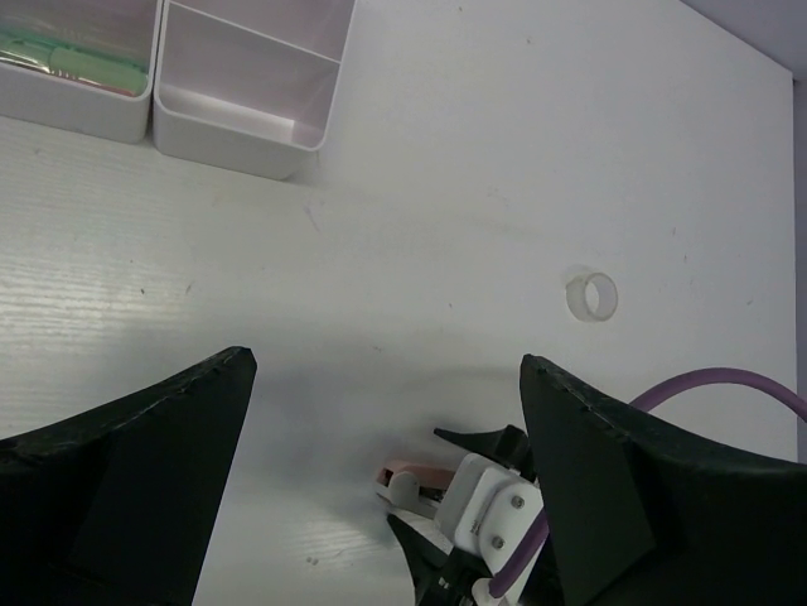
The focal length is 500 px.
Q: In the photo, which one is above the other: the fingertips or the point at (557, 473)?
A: In the photo, the fingertips are above the point at (557, 473).
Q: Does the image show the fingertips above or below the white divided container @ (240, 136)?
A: The fingertips appear below the white divided container @ (240, 136) in the image.
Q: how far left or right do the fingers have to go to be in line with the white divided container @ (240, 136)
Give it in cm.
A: About 8.9 centimetres to the left.
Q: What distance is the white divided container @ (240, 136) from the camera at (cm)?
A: About 28.3 centimetres.
